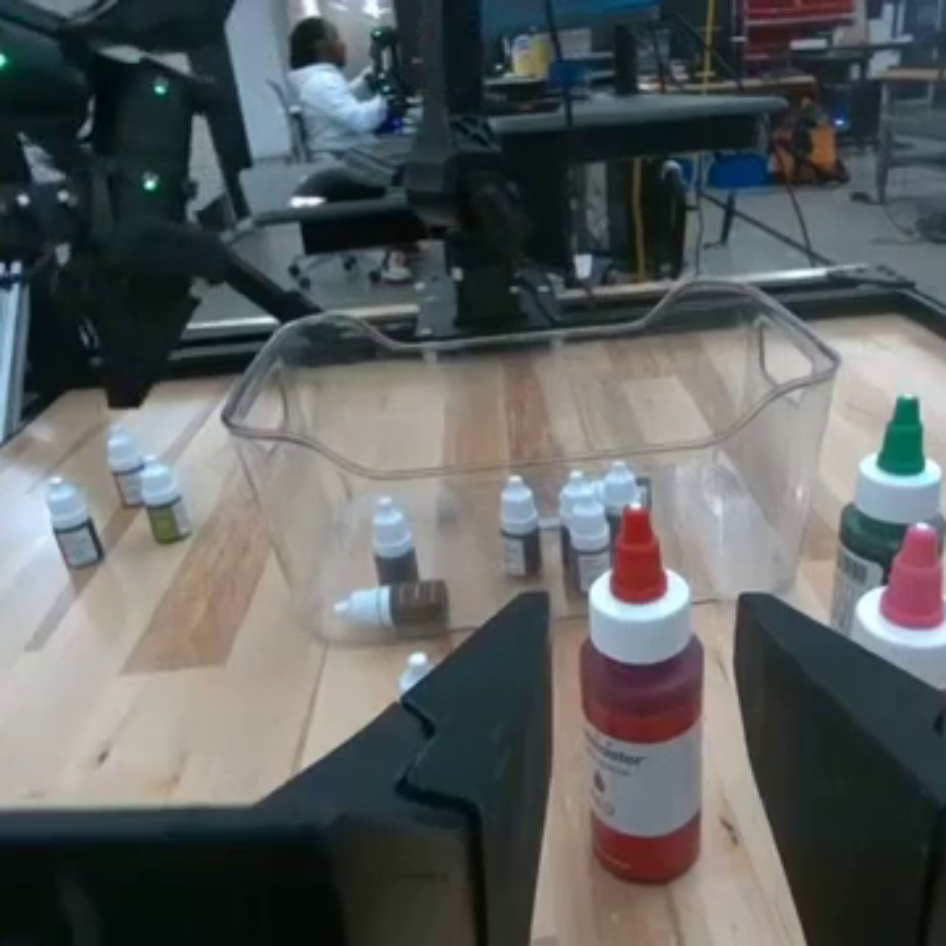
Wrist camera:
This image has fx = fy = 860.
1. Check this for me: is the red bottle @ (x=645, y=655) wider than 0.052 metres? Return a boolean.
False
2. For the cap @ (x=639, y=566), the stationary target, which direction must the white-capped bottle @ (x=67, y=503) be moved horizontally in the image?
Right
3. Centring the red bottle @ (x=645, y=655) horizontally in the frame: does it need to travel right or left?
Left
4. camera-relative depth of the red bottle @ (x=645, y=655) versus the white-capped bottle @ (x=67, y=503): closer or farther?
Closer
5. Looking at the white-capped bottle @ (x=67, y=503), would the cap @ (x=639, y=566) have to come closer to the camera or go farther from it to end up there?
Farther
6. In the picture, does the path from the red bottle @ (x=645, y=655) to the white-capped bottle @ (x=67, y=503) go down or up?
Up
